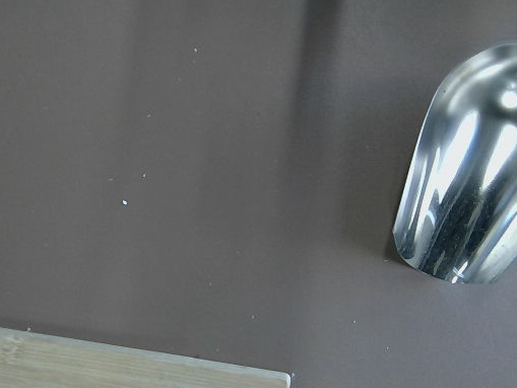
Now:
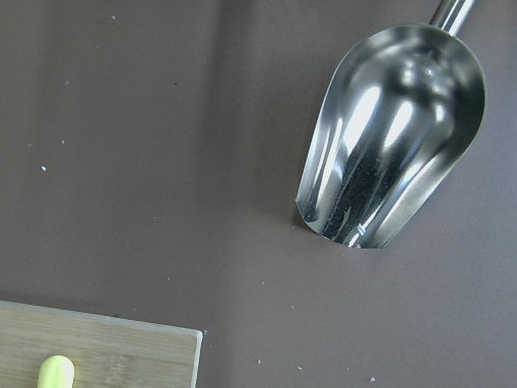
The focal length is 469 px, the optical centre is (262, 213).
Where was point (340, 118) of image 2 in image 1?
[438, 144]
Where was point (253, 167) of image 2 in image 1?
[340, 197]
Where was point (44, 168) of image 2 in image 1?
[125, 202]
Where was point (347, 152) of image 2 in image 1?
[447, 181]
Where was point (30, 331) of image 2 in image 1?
[111, 373]
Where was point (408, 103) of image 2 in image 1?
[512, 126]
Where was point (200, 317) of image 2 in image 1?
[287, 358]
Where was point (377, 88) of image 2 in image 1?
[477, 112]
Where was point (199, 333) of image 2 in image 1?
[287, 376]
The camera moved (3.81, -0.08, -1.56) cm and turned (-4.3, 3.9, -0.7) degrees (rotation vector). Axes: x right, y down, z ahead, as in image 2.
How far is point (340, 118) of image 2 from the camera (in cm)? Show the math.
Same point in image 1: (438, 144)
Lens distortion: small
Without the rotation = (438, 144) rotated by (4.3, -3.9, 0.7) degrees = (406, 112)
Disparity in x = 406 - 340 = 66 px
Pixels from centre = 406 - 262 = 144 px
Depth = (focal length * move right - pixels from centre * move ahead) / disparity = (469 * 3.81 - 144 * (-1.56)) / 66 = (1786.89 - (-224.64)) / 66 = 2011.53 / 66 = 30.5 cm
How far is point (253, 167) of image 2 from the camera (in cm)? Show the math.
Same point in image 1: (340, 197)
Lens distortion: small
Without the rotation = (340, 197) rotated by (4.3, -3.9, 0.7) degrees = (308, 163)
Disparity in x = 308 - 253 = 55 px
Pixels from centre = 308 - 262 = 46 px
Depth = (focal length * move right - pixels from centre * move ahead) / disparity = (469 * 3.81 - 46 * (-1.56)) / 55 = (1786.89 - (-71.76)) / 55 = 1858.65 / 55 = 33.8 cm
